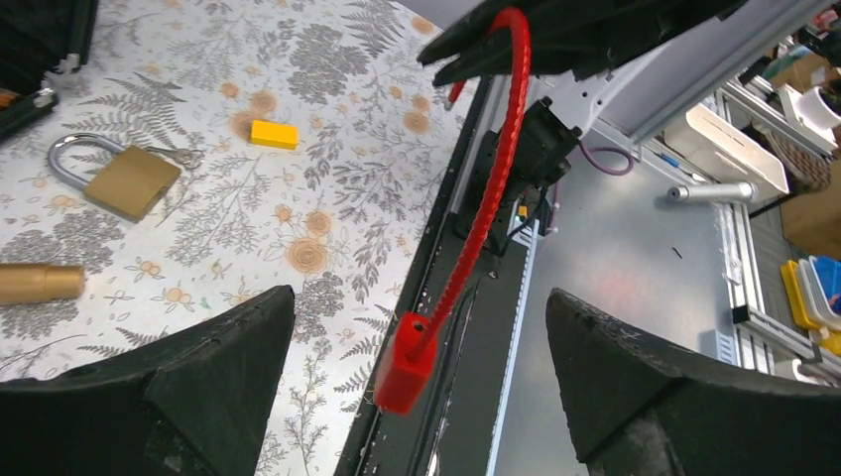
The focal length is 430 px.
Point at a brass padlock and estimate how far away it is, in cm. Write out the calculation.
Pixel: (138, 176)
Edges: (54, 143), (160, 197)
Size in pixels = √((160 − 54)² + (197 − 143)²) = 119 px
Real size ≈ 10.5 cm
Distance from the camera = focal length × real size ÷ size in pixels = 430 × 10.5 ÷ 119 = 37.9 cm
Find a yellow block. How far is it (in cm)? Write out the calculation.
Pixel: (273, 134)
Edges: (251, 131), (296, 138)
Size in pixels = √((296 − 251)² + (138 − 131)²) = 46 px
Real size ≈ 4.9 cm
Distance from the camera = focal length × real size ÷ size in pixels = 430 × 4.9 ÷ 46 = 45.8 cm
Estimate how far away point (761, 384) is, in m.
0.066
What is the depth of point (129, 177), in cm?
39.6
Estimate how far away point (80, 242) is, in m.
0.372
